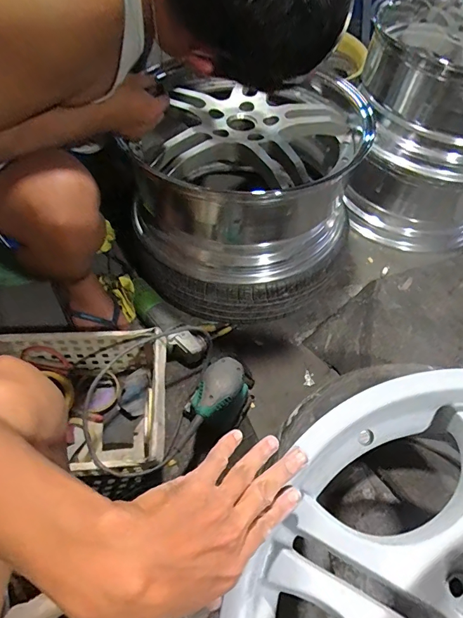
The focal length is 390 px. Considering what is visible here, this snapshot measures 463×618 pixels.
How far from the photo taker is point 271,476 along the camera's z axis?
320 mm

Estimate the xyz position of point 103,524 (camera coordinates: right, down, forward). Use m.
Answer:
(-0.070, 0.118, 0.213)

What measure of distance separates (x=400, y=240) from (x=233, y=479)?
1.074 meters

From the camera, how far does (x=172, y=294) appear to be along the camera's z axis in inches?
33.89

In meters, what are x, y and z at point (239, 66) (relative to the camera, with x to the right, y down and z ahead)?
(0.010, -0.309, 0.495)

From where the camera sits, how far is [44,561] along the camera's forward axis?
205 millimetres

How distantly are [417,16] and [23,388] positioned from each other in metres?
1.254

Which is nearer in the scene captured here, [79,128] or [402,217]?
[79,128]

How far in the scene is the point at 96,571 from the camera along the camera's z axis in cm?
20.4

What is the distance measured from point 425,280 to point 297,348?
414 millimetres

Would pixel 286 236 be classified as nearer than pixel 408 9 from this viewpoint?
Yes

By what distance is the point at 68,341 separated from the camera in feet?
2.380

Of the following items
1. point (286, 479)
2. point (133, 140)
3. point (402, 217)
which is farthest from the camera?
point (402, 217)

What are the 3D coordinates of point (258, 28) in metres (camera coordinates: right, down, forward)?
(0.031, -0.321, 0.445)

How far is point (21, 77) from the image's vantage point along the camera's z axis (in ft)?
1.200

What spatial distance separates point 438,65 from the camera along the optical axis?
2.781ft

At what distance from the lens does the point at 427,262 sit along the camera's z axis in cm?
105.4

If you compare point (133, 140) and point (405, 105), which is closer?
point (133, 140)

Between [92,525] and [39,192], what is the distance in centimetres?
42.3

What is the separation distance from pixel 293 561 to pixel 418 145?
99.1 cm

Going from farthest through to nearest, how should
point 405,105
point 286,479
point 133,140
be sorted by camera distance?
point 405,105, point 133,140, point 286,479

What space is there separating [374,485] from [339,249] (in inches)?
19.30

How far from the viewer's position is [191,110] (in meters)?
0.816
